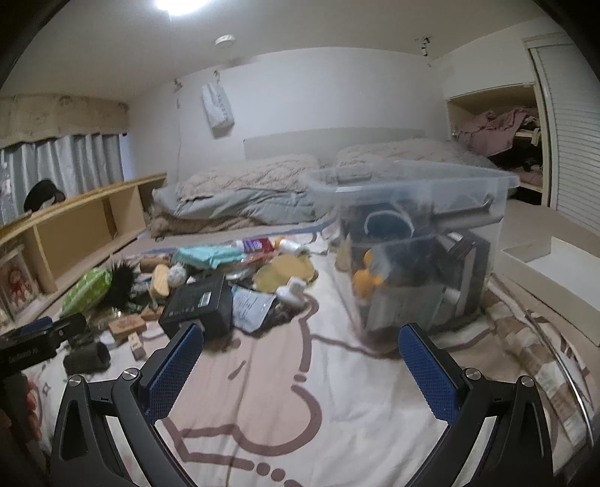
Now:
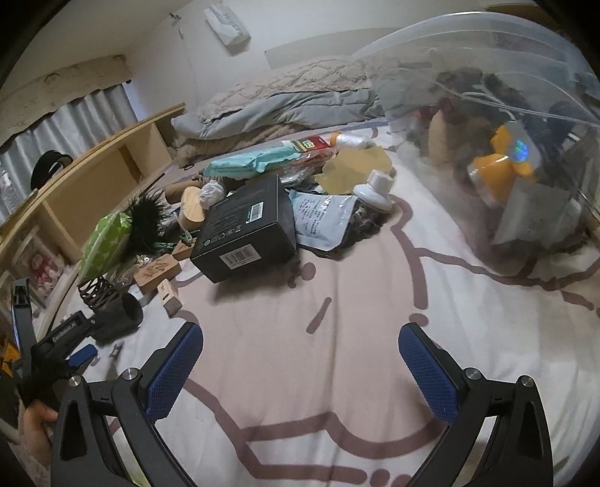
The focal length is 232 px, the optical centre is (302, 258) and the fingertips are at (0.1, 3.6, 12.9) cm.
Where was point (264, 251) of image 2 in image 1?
[209, 326]
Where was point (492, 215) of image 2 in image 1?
[363, 311]
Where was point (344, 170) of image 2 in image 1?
[274, 273]
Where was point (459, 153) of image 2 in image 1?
[352, 265]
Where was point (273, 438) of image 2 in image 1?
[198, 437]
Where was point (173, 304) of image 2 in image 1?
[139, 352]
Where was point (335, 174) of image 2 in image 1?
[267, 276]
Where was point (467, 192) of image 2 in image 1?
[353, 294]
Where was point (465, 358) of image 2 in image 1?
[326, 404]
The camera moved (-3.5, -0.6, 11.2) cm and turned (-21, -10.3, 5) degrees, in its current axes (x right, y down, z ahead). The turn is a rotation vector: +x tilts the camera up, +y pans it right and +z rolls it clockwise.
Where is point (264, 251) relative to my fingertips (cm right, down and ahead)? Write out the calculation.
Same point in image 1: (209, 326)
Lens distortion: small
Without the rotation = (209, 326) rotated by (21, 10.3, -5) degrees = (260, 243)
Shift in y = 243 - 251 = -8 px, too small to triangulate
Depth by eye ~ 21.1 cm
Right of the camera = (x - centre x) * depth / focal length = (264 - 302) * 21.1 / 232 = -3.5 cm
Down from the camera = (y - centre y) * depth / focal length = (251 - 258) * 21.1 / 232 = -0.6 cm
From the fingertips = (right, down, depth) - fingertips = (-3.5, -0.6, 21.1) - (0.1, 3.6, 12.9) = (-3.6, -4.2, 8.2) cm
Is that point where the fingertips would close? no
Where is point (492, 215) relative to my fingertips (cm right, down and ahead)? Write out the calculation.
Same point in image 1: (363, 311)
Lens distortion: too large to triangulate
Depth by eye ~ 14.3 cm
Right of the camera ~ 15.9 cm
Down from the camera ~ -3.5 cm
From the fingertips = (right, down, depth) - fingertips = (15.9, -3.5, 14.3) - (0.1, 3.6, 12.9) = (15.8, -7.1, 1.4) cm
Is that point where the fingertips would close? no
